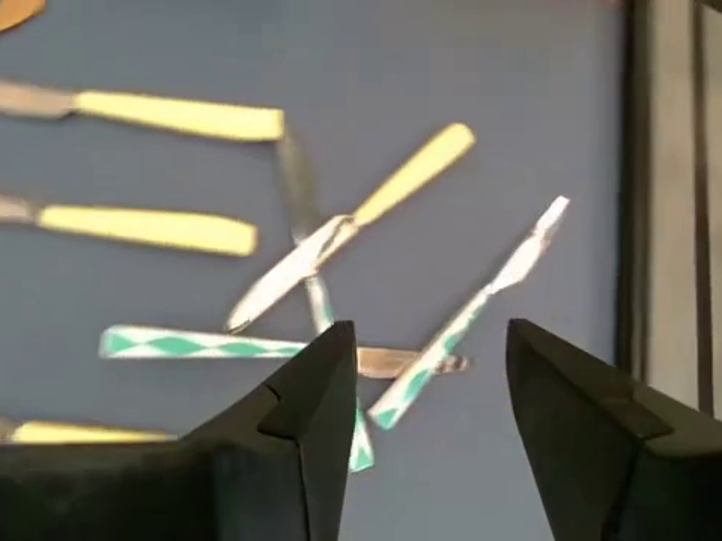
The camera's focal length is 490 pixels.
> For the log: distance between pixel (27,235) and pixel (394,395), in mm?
Approx. 229 millimeters.
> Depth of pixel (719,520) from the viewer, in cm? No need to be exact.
Approx. 5 centimeters.
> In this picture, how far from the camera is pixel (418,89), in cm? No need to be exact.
Approx. 36 centimeters.
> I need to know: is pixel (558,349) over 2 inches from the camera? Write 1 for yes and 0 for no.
1
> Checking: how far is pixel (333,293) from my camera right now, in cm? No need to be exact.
Approx. 32 centimeters.
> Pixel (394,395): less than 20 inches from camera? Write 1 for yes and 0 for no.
1
